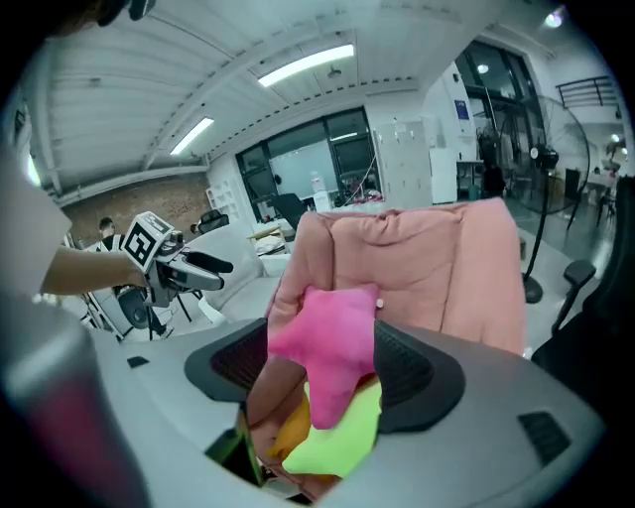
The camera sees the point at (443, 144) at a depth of one hundred ninety-five centimetres.
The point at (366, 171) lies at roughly three hundred one centimetres from the camera.
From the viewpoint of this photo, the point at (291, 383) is thirty-four centimetres away.
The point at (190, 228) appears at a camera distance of three hundred five centimetres.
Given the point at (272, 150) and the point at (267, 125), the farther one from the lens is the point at (272, 150).
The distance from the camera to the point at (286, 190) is three hundred sixty-six centimetres.
